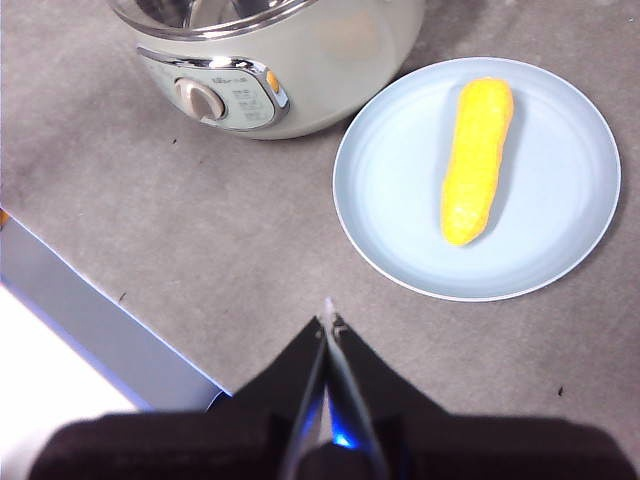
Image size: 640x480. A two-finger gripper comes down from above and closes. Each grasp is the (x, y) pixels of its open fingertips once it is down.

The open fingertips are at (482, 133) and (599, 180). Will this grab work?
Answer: No

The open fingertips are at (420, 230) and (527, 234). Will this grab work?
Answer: No

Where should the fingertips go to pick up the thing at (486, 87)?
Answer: [[437, 167], [514, 174]]

